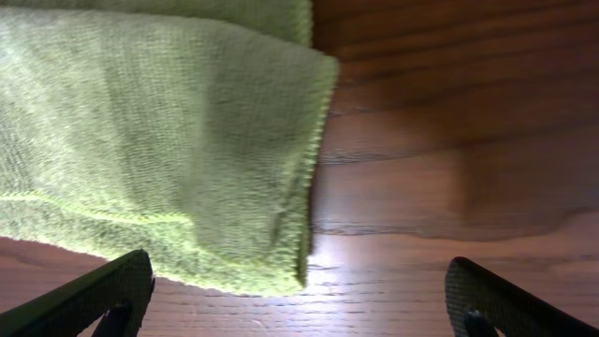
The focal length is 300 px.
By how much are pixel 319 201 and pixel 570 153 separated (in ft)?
0.276

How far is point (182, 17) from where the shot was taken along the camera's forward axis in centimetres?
10.2

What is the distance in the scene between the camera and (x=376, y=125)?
106 mm

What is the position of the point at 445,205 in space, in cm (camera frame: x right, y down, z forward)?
(5.4, 1.4, 11.0)

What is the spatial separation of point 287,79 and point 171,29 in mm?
42

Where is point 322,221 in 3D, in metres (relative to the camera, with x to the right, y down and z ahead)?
(0.010, 0.022, 0.122)

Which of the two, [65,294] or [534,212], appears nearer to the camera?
[65,294]

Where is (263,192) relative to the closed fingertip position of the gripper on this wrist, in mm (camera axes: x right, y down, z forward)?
(-12, -26, 16)

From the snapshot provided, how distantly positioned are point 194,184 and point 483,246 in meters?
0.111

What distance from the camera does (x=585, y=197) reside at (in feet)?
0.327

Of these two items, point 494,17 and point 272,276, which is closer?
point 494,17

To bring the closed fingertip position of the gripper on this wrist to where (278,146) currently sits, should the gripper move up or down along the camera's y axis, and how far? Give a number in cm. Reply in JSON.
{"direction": "up", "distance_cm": 4.2}

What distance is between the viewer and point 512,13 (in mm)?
88

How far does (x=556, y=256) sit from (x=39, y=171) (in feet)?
0.684

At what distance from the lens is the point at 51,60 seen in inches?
4.39

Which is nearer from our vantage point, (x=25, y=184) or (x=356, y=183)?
(x=356, y=183)

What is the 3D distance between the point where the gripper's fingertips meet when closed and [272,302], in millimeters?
54

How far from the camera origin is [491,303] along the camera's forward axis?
7.4 centimetres

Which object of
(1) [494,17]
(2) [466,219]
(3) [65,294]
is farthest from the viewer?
(2) [466,219]

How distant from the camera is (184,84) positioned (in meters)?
0.105

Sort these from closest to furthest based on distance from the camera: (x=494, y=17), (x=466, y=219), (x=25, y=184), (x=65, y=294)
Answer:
(x=65, y=294)
(x=494, y=17)
(x=466, y=219)
(x=25, y=184)

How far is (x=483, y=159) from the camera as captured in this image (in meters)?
0.102

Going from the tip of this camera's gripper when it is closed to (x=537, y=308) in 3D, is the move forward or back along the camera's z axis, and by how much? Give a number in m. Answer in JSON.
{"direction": "back", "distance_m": 0.033}

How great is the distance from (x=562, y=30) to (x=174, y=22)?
0.388ft

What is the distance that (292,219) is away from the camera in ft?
0.373

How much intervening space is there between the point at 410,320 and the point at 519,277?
0.149 feet

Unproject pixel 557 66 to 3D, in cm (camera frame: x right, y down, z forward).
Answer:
(7.8, -3.0, 9.0)
